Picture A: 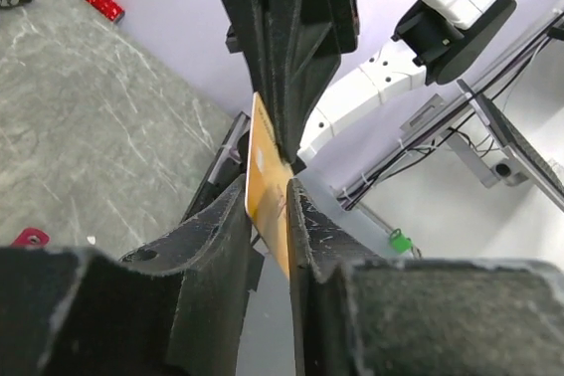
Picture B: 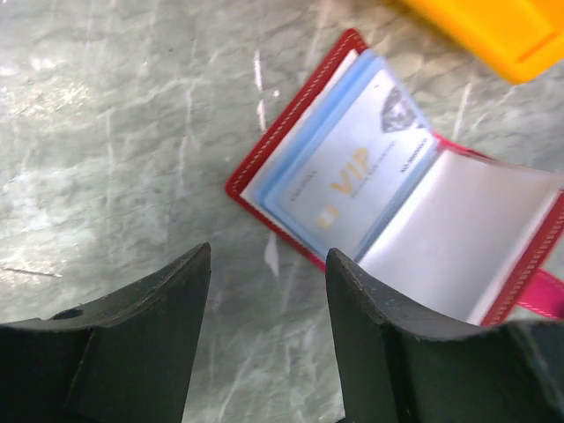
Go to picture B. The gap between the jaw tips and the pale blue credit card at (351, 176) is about 60 millimetres.
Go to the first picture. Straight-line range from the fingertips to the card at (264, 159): 11 millimetres.
